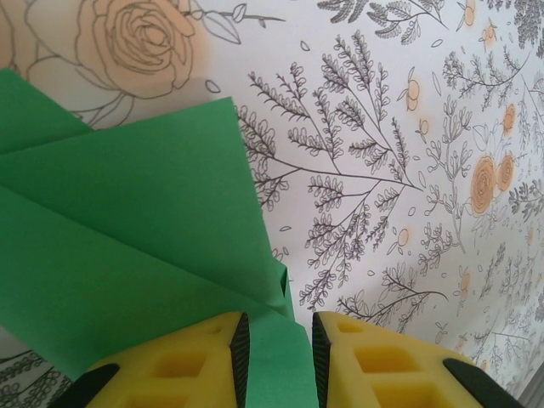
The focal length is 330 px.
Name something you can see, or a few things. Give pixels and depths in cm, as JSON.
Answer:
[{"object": "creased bright green paper sheet", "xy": [127, 229], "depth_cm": 7.8}]

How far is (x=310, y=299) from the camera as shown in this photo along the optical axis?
127 mm

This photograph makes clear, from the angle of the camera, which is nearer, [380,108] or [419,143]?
[380,108]

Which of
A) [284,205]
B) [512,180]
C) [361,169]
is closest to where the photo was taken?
[284,205]

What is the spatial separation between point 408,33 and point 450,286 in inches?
5.95

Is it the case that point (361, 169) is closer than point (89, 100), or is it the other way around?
point (89, 100)

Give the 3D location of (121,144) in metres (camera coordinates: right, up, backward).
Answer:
(-0.035, 0.013, -0.075)

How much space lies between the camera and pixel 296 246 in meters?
0.118

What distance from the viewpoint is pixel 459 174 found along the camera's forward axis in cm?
19.3

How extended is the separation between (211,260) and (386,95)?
10.1 centimetres

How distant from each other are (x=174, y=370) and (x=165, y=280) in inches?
0.84

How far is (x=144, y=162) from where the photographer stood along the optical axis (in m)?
0.078

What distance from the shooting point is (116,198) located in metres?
0.075

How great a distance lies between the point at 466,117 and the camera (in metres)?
0.188

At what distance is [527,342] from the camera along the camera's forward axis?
1.164 feet

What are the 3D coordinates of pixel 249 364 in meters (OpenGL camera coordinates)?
(-0.008, -0.050, -0.103)

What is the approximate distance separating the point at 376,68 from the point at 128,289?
119mm

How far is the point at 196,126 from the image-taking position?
0.278 ft
